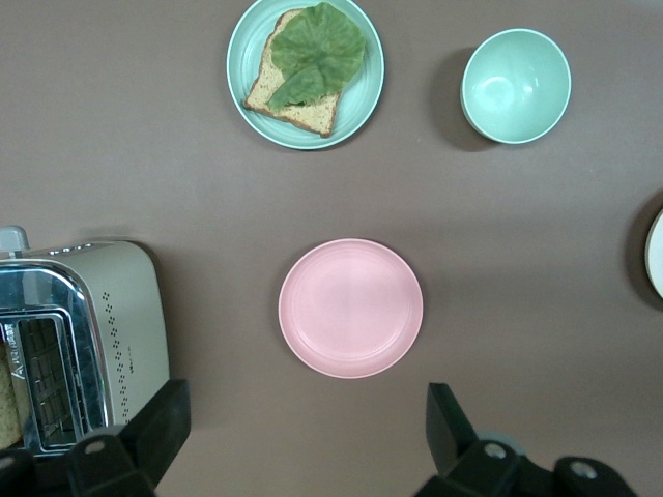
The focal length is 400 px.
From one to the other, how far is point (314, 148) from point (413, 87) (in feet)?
0.516

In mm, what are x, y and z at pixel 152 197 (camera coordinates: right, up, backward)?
(-248, 76, -546)

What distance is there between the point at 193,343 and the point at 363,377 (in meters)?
0.253

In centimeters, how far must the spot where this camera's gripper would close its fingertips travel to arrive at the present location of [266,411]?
47.5

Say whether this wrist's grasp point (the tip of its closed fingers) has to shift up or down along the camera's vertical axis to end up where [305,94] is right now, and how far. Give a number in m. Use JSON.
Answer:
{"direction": "up", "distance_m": 0.260}

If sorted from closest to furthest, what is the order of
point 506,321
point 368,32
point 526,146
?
point 368,32, point 526,146, point 506,321

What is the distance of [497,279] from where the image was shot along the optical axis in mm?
578

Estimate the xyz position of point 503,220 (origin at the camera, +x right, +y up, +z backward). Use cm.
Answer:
(23.9, 4.7, -56.6)

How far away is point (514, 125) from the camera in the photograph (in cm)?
53.2

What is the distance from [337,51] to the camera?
502mm

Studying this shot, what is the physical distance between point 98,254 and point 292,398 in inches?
12.95

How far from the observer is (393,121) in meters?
0.542

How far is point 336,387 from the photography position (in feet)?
1.953

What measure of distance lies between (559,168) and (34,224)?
2.400 ft

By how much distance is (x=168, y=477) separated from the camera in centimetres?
60.7

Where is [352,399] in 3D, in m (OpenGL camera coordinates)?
(0.027, -0.218, -0.599)

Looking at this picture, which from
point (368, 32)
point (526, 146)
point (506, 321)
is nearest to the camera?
point (368, 32)

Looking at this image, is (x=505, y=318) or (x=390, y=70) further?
(x=505, y=318)

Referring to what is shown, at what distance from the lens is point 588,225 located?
57.1 centimetres

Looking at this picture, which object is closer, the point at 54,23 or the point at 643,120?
the point at 54,23

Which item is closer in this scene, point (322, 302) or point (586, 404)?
point (322, 302)

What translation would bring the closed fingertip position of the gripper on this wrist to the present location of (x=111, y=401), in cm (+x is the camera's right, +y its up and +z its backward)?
(-22.0, -9.1, -24.6)

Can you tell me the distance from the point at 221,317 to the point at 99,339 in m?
0.188

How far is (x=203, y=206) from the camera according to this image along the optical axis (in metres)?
0.550

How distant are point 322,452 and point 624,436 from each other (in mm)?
469

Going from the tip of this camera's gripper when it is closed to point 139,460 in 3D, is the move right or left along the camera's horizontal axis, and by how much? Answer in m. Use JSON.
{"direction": "left", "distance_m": 0.045}

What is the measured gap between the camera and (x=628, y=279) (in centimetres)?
58.4
